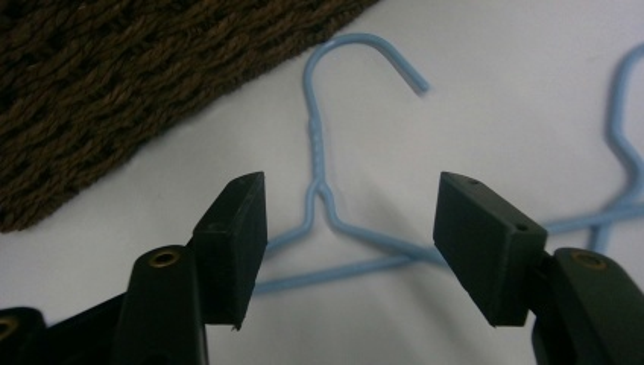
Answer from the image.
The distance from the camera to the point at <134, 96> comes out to 140 mm.
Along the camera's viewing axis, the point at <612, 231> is 128 mm out.
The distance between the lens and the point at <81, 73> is 120 mm.
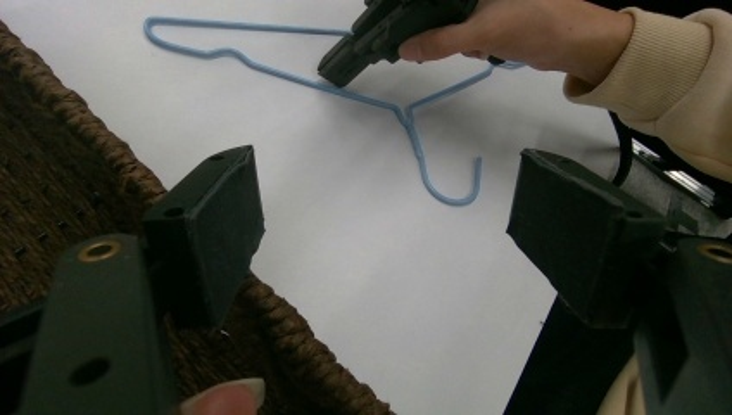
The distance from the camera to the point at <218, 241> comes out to 82 mm.
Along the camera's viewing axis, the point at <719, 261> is 65 mm out.
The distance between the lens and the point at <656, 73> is 261 mm.
